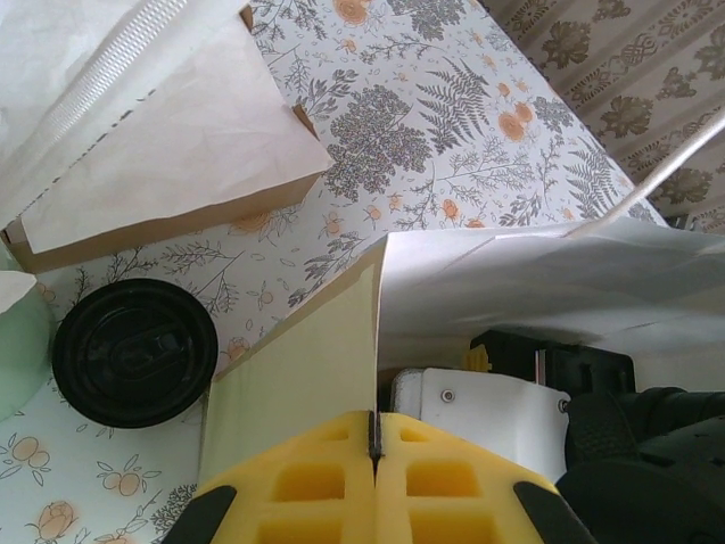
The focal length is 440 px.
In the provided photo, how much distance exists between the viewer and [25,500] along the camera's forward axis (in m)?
0.252

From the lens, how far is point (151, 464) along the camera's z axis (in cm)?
28.3

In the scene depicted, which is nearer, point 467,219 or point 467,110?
point 467,219

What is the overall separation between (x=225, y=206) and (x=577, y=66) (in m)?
0.600

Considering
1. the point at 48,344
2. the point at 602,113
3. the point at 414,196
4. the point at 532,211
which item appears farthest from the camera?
the point at 602,113

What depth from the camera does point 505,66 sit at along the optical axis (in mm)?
593

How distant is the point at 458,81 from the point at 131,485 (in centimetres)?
52.0

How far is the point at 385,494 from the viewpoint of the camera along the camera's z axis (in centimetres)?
6.2

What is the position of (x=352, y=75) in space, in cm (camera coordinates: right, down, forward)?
(-1.1, -20.5, 46.2)

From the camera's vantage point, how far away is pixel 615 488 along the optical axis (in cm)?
10.2

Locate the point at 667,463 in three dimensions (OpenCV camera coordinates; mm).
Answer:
(71, 45, 101)

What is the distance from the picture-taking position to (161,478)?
0.283 meters

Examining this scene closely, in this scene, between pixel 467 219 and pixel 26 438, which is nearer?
pixel 26 438

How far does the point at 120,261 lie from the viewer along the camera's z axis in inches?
12.25

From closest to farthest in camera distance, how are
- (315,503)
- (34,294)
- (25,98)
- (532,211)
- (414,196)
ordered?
(315,503) → (34,294) → (25,98) → (414,196) → (532,211)

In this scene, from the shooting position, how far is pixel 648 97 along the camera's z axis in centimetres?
62.5

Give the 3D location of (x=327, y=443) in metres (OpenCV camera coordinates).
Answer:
(-0.006, 0.030, 0.077)

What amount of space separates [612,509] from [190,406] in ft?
0.888

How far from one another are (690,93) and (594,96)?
0.120m

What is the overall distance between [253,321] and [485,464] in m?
0.290

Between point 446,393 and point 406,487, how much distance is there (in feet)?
0.379

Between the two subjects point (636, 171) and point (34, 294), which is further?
point (636, 171)

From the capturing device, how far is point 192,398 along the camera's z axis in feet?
0.938
